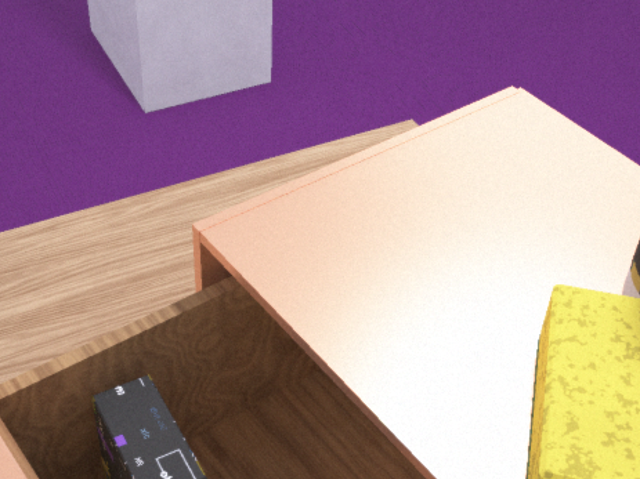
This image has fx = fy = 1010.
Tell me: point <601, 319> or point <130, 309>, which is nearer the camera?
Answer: Point <601, 319>.
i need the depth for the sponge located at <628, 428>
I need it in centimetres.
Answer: 36.3cm.
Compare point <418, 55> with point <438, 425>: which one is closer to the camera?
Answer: Point <438, 425>.
